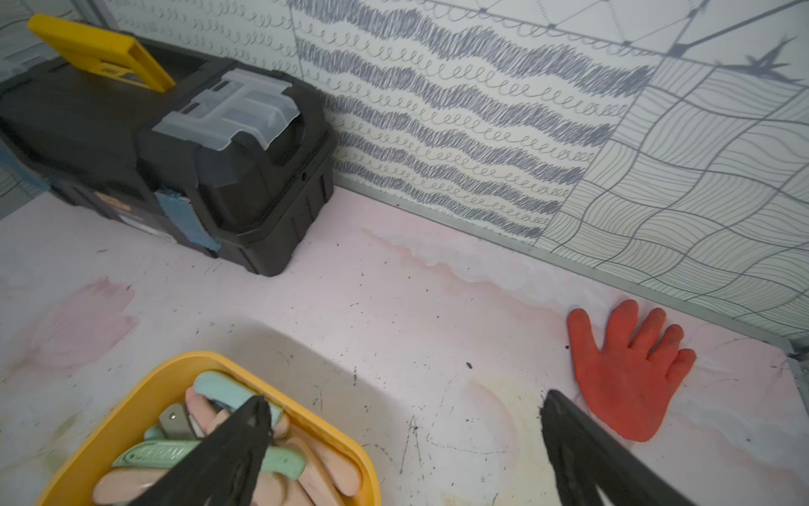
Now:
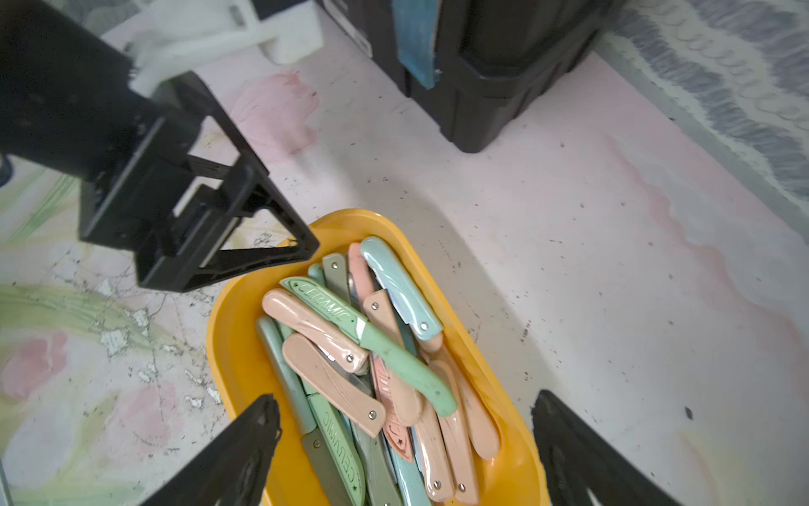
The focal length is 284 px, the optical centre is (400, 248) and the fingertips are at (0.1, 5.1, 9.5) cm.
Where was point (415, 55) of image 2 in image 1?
[197, 235]
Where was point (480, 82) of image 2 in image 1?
[239, 237]
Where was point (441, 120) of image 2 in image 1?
[244, 264]
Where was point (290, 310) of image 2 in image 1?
[127, 484]
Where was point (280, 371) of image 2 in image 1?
out of view
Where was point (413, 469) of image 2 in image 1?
out of view
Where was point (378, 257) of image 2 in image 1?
[213, 386]
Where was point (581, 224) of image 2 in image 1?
[366, 285]
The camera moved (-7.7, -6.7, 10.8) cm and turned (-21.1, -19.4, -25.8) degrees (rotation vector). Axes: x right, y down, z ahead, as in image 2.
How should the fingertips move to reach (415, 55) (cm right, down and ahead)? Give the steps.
In image 1: (197, 235)
Lens distortion: small
Corrected for the turn = (197, 235) rotated by (21.1, 19.4, 25.8) degrees = (346, 69)
Parallax in x = 346 - 415 = -69 px
Pixels from centre = 346 - 400 = -54 px
Depth = (focal length * move right - pixels from centre * move ahead) / parallax = (284 * (-7.7) - (-54) * 10.8) / (-69) = (-2186.8 - (-583.2)) / (-69) = -1603.6 / (-69) = 23.2 cm
Right of the camera: about 1.2 cm
Down from the camera: about -14.7 cm
Offset = (right, down, depth) - fingertips = (1.2, -14.7, 23.2) - (0.1, 5.1, 9.5) = (1.1, -19.8, 13.7) cm
Between the fingers? no
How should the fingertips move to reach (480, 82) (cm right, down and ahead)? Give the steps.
In image 1: (239, 237)
Lens distortion: small
Corrected for the turn = (239, 237) rotated by (21.1, 19.4, 25.8) degrees = (379, 85)
Parallax in x = 379 - 480 = -101 px
Pixels from centre = 379 - 400 = -21 px
Depth = (focal length * move right - pixels from centre * move ahead) / parallax = (284 * (-7.7) - (-21) * 10.8) / (-101) = (-2186.8 - (-226.8)) / (-101) = -1960 / (-101) = 19.4 cm
Right of the camera: about 5.5 cm
Down from the camera: about -10.6 cm
Offset = (right, down, depth) - fingertips = (5.5, -10.6, 19.4) - (0.1, 5.1, 9.5) = (5.4, -15.7, 9.9) cm
Between the fingers? no
